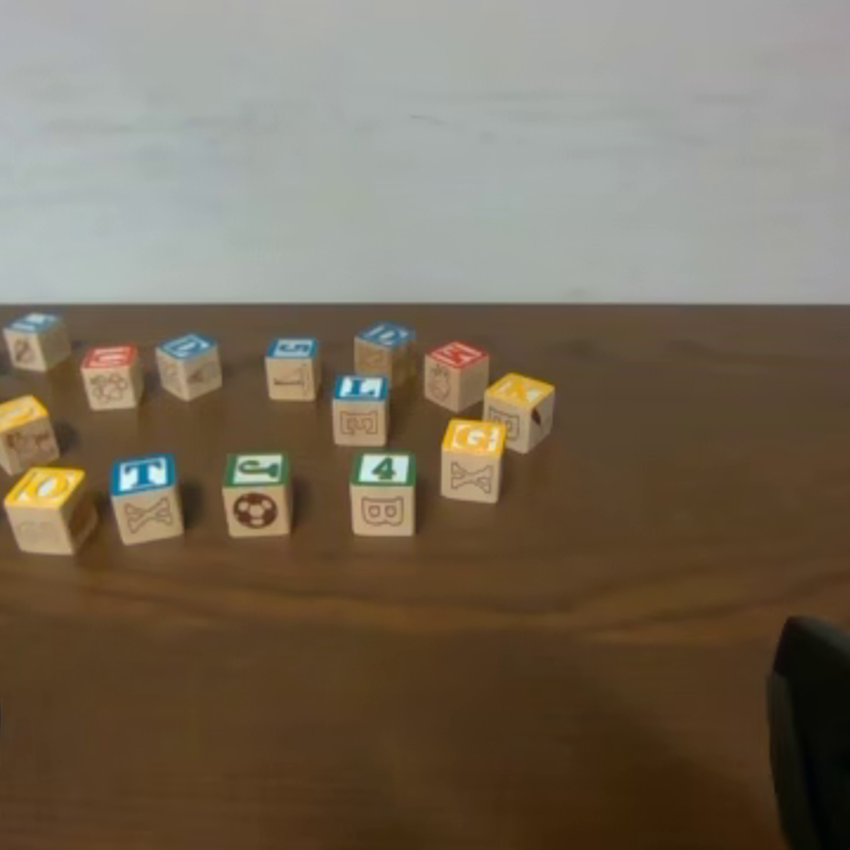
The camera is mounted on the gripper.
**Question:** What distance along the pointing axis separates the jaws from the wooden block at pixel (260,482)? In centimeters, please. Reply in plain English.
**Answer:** Projected onto the approach axis, the distance from the fingertips to the wooden block at pixel (260,482) comes to 25.0 cm.

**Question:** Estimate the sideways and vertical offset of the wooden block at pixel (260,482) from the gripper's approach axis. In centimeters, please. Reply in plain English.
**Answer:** The sideways and vertical offset from the gripper's axis to the wooden block at pixel (260,482) is 5.2 cm to the left and 10.8 cm down.

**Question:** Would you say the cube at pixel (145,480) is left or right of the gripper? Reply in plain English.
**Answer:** In this image, the cube at pixel (145,480) sits on the gripper's left.

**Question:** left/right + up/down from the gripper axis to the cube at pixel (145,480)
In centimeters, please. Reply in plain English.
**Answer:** To center the cube at pixel (145,480) on the tool axis, the gripper moves 10.8 cm to the left and 10.8 cm down.

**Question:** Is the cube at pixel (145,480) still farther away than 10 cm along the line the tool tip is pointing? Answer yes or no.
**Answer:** Yes.

